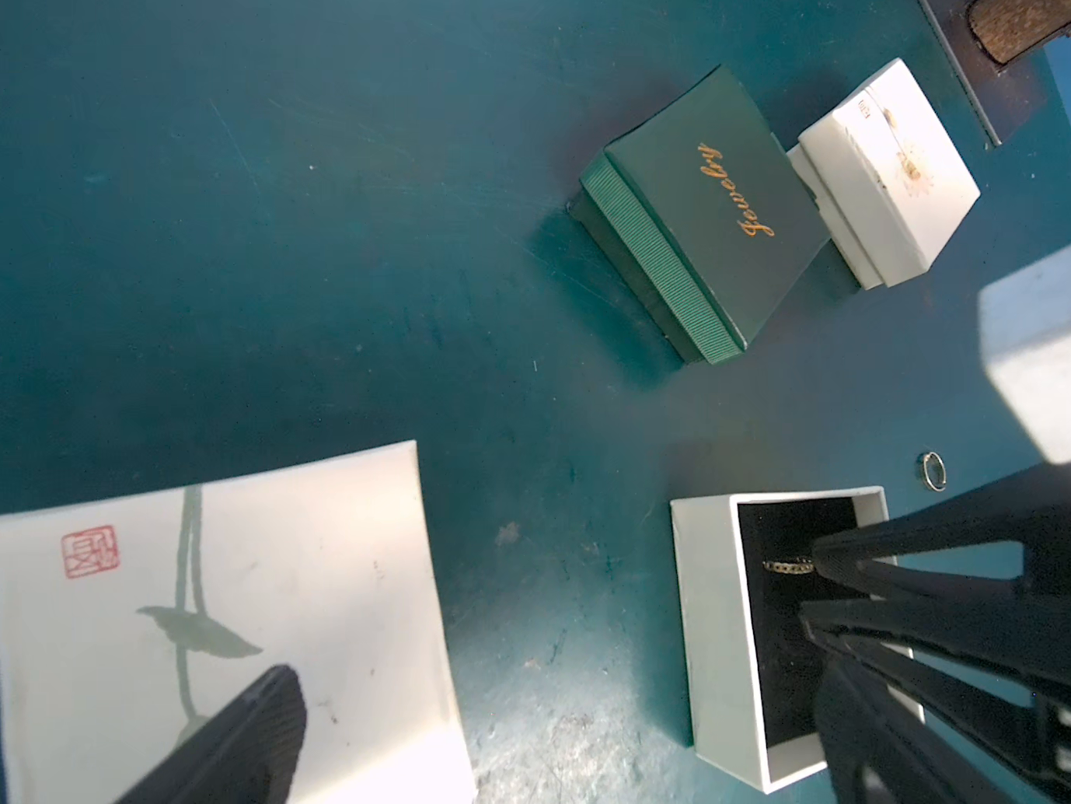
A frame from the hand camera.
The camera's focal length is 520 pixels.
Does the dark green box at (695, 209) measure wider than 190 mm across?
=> nope
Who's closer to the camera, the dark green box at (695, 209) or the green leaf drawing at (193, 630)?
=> the green leaf drawing
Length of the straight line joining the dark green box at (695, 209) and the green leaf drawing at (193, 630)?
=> roughly 182 mm
